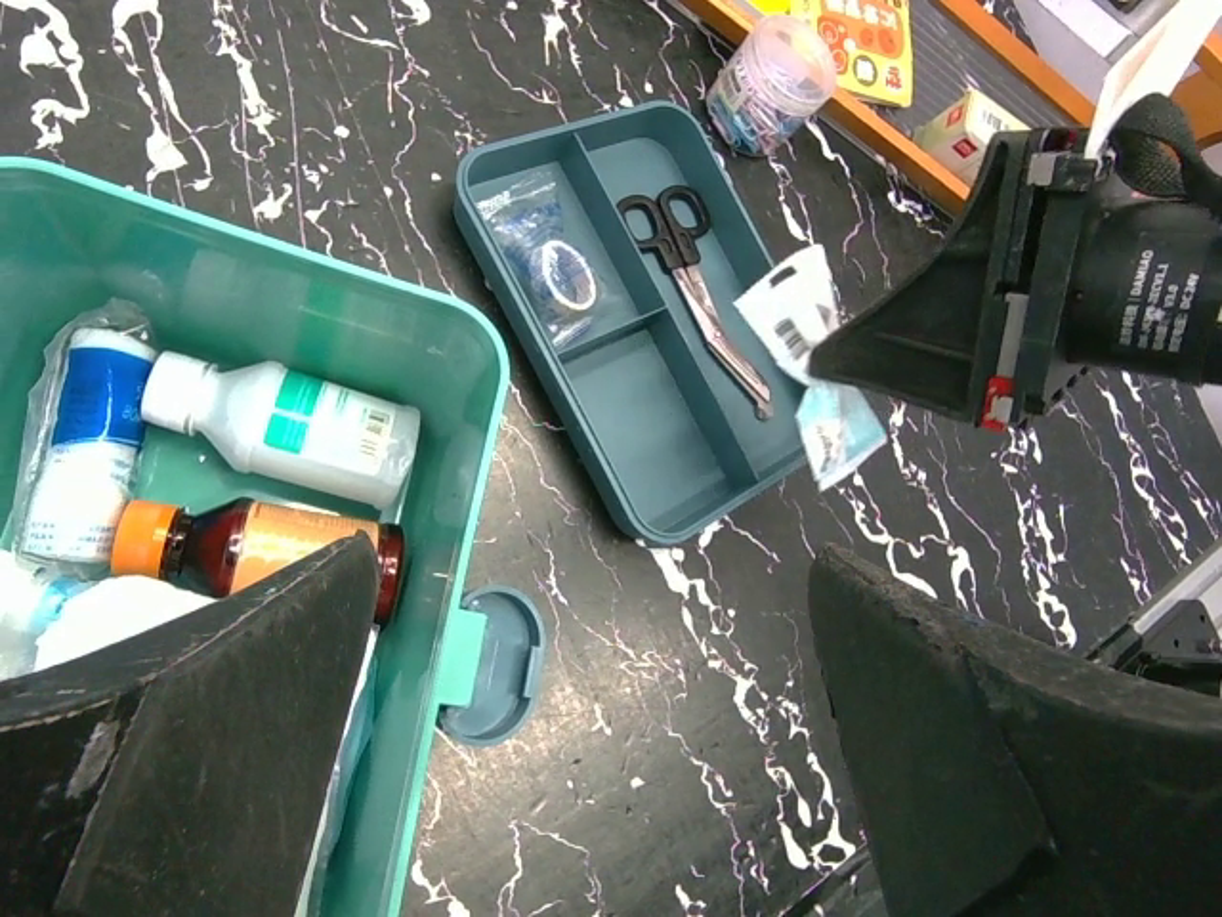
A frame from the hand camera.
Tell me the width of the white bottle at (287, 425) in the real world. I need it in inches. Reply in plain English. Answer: 1.6 in
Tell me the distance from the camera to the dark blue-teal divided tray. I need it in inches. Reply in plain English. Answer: Somewhere near 15.8 in.
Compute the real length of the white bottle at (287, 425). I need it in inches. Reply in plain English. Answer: 3.9 in.
